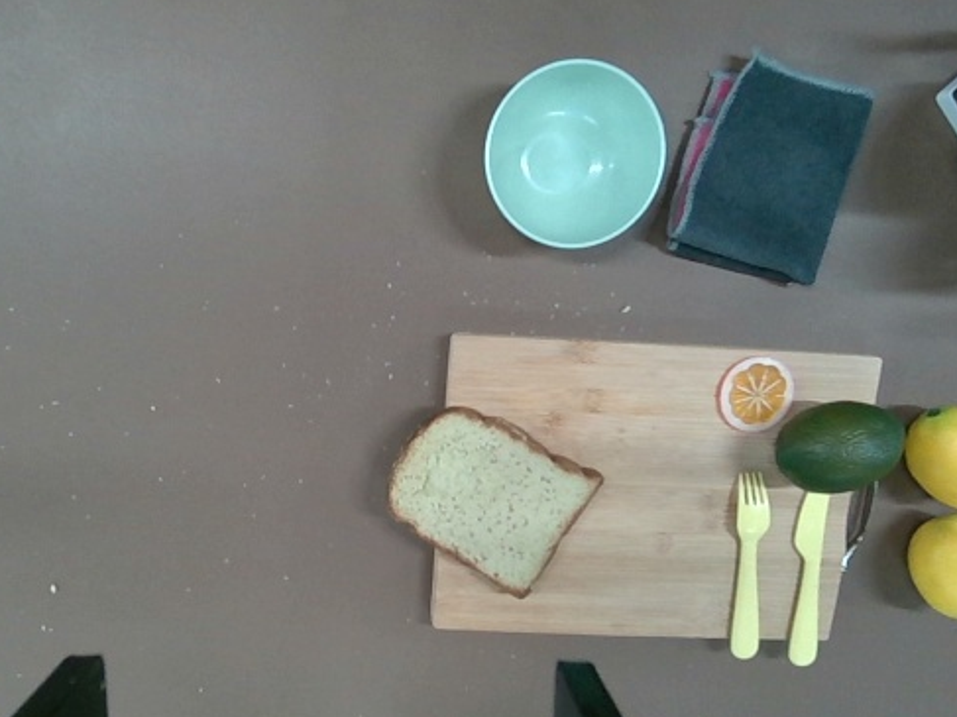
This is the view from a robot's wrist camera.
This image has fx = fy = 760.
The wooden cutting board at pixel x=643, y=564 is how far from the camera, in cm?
60.4 cm

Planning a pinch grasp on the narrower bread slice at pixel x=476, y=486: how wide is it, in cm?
13.7 cm

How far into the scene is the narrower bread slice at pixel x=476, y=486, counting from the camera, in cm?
56.7 cm

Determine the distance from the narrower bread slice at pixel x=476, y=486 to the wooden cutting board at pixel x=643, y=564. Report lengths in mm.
157 mm

